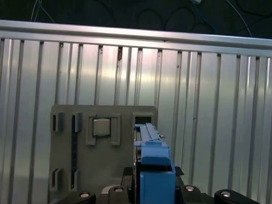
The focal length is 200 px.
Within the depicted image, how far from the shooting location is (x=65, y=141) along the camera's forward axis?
0.392m

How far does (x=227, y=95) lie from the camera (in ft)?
1.310

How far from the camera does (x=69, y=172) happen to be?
373mm

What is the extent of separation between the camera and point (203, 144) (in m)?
0.399

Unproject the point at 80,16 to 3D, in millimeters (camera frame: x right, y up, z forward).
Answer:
(-348, 538, 1250)

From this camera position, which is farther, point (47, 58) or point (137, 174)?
point (47, 58)

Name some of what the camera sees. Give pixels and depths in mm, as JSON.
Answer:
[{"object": "disk", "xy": [154, 177], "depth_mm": 118}, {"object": "chip", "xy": [101, 126], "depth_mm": 382}]

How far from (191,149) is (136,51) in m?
0.226

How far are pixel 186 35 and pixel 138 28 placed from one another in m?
0.915

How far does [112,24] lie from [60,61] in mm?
934

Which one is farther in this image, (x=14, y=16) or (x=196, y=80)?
(x=14, y=16)

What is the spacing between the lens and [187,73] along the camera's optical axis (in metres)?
0.402

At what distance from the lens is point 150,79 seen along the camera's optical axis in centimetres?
40.0

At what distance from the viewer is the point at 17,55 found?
15.82 inches

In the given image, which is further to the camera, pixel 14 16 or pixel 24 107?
pixel 14 16

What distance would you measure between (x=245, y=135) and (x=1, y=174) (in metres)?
0.497

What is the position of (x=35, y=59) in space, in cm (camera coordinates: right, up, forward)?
(-20.2, 8.6, 40.2)

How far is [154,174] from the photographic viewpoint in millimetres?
118
